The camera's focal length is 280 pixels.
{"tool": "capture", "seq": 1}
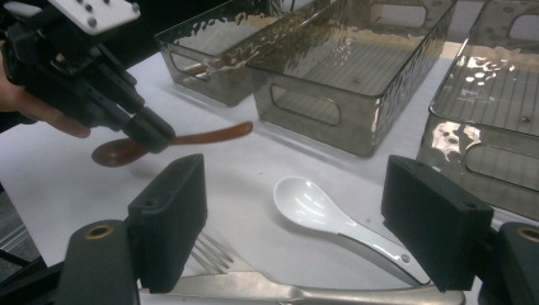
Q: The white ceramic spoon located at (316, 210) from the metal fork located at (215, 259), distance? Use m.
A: 0.095 m.
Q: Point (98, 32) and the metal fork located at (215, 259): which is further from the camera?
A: The metal fork located at (215, 259).
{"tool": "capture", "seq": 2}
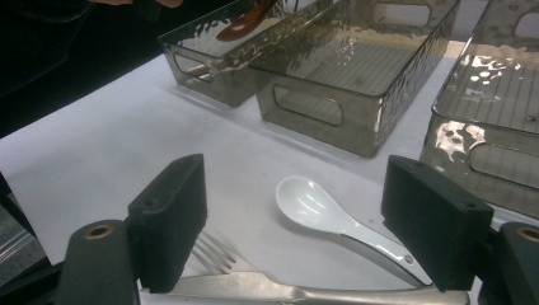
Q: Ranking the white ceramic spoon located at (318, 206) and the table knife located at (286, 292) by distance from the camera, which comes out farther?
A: The white ceramic spoon.
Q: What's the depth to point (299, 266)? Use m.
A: 0.218 m.
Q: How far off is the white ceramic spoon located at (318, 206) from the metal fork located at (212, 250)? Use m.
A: 0.099 m.
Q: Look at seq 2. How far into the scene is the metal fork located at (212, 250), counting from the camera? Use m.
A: 0.238 m.
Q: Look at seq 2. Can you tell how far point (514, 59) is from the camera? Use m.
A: 0.356 m.
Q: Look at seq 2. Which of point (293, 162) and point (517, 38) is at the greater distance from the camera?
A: Point (517, 38).
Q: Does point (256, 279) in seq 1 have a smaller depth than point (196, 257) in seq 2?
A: Yes.
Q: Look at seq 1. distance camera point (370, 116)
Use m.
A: 0.245 m.
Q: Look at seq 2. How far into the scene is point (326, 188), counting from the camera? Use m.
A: 0.265 m.
